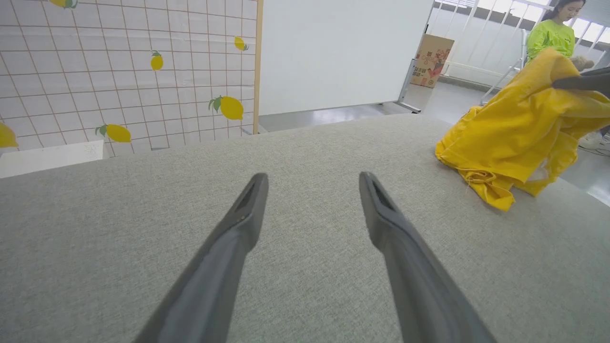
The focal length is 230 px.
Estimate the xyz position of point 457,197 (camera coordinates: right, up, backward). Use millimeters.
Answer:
(189, -42, -285)

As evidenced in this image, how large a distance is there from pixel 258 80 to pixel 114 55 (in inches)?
15.87

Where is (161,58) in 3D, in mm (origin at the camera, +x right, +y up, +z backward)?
(-391, 289, -623)

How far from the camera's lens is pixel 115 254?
16.2 cm

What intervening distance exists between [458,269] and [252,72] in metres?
0.78

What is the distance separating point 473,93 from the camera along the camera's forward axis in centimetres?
262.4

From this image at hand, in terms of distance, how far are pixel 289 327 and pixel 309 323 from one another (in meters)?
0.01

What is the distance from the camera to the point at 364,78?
133.1cm

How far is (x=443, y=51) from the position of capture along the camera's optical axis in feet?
7.69

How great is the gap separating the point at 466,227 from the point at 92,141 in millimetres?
870

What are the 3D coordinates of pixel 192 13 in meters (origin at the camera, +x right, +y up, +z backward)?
(-0.300, 0.402, -0.607)

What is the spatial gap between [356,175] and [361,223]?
0.08 meters

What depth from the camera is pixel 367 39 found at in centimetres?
118.5

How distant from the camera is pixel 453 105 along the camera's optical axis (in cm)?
211.0

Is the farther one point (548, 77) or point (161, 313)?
point (548, 77)

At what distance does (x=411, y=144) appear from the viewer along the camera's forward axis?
0.41m

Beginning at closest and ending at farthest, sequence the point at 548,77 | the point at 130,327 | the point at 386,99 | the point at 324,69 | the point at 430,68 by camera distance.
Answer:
the point at 130,327 < the point at 548,77 < the point at 324,69 < the point at 386,99 < the point at 430,68

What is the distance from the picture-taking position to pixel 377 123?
0.50 meters

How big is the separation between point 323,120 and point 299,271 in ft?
3.88

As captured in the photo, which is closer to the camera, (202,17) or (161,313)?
(161,313)

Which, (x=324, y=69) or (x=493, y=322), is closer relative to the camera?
(x=493, y=322)

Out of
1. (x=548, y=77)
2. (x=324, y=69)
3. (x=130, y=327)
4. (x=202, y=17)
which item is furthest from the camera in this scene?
(x=324, y=69)

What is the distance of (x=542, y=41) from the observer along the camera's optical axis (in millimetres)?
1830
